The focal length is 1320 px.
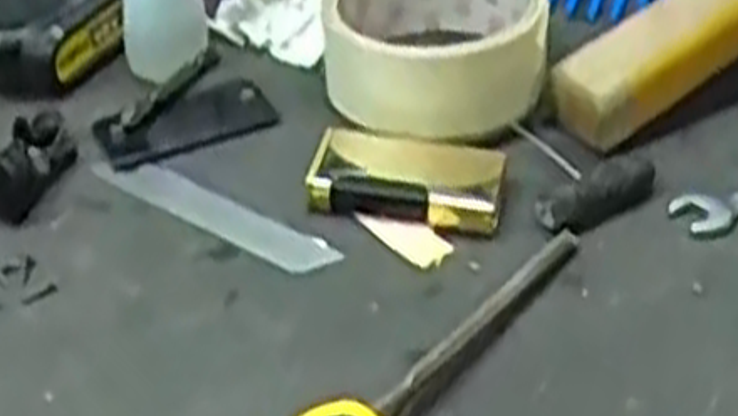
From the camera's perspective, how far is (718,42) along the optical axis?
0.50m

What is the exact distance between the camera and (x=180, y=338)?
0.43 meters

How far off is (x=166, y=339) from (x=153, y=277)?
1.33 inches

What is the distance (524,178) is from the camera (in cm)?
48.9

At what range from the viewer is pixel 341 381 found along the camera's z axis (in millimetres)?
420

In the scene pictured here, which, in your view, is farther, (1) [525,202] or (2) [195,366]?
(1) [525,202]

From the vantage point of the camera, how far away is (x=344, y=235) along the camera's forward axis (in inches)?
18.62

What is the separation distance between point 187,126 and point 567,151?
152 millimetres

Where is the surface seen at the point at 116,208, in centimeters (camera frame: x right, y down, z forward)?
(-9.3, 0.0, 49.0)

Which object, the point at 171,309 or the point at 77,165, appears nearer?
the point at 171,309

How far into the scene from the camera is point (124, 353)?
16.80 inches

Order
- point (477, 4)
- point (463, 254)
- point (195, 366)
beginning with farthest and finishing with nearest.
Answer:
1. point (477, 4)
2. point (463, 254)
3. point (195, 366)

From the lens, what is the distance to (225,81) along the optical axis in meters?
0.55

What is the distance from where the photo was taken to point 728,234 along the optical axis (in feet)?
1.56

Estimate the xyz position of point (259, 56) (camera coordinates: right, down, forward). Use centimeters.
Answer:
(-4.6, -6.4, 56.1)

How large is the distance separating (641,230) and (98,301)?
19.6 centimetres

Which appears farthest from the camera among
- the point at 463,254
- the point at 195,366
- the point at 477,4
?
the point at 477,4

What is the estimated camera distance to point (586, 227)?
0.48 meters

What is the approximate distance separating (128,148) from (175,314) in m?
0.10

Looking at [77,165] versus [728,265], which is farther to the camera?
[77,165]

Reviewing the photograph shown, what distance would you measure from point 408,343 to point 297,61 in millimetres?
170

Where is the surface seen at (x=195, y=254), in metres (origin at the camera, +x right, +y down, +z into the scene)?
(-0.062, 0.016, 0.470)

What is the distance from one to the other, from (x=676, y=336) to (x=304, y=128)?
17.2cm
